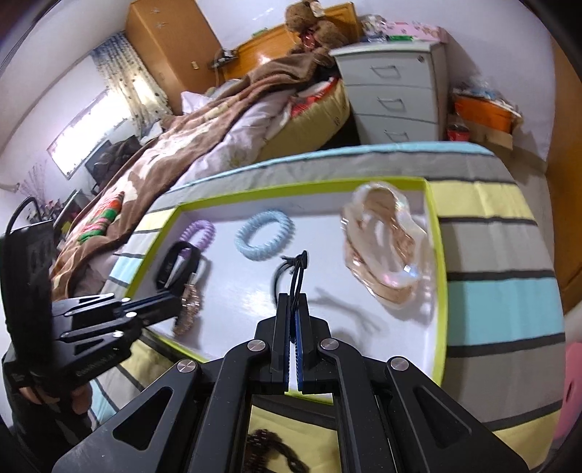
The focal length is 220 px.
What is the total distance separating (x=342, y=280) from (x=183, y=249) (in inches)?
6.92

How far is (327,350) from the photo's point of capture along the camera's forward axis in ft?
0.24

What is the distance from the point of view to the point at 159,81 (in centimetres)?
165.9

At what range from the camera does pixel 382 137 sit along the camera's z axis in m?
0.84

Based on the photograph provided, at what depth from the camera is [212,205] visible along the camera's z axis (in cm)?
24.2

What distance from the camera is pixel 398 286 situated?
0.10 meters

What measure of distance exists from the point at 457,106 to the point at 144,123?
2.87 metres

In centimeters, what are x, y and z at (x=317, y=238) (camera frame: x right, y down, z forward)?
(2.4, -0.5, 18.6)

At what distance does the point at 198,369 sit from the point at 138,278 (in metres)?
0.20

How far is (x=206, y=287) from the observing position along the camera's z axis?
0.653 ft

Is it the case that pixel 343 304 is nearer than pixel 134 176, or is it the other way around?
pixel 343 304

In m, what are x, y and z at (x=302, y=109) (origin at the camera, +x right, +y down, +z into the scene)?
(0.048, -0.517, 0.749)

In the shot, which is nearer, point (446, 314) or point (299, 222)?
point (446, 314)

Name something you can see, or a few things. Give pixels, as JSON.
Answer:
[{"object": "black wristband", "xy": [178, 266]}, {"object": "black bead necklace", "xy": [267, 448]}, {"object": "black elastic hair tie", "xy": [294, 269]}, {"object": "purple coil tie", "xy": [199, 233]}, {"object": "blue coil tie", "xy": [263, 233]}, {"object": "gold chain bracelet", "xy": [187, 309]}]

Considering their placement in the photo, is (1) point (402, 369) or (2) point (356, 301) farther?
(2) point (356, 301)

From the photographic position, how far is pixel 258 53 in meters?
1.26

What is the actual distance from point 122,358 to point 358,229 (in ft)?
0.57

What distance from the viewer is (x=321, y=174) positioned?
0.24m
